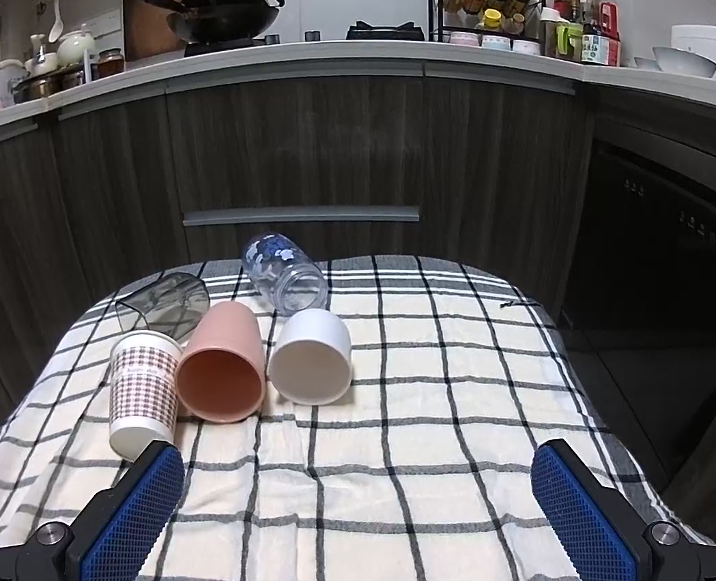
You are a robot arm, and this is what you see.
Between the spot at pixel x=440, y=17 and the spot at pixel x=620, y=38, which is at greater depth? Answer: spot at pixel x=440, y=17
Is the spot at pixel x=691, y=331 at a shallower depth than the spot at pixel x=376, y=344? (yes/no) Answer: no
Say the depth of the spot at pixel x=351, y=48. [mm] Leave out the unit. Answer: 784
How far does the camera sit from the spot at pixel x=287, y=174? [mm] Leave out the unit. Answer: 949
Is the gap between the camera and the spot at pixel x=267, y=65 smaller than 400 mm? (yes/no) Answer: no
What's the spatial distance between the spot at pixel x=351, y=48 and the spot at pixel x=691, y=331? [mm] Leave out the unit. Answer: 836
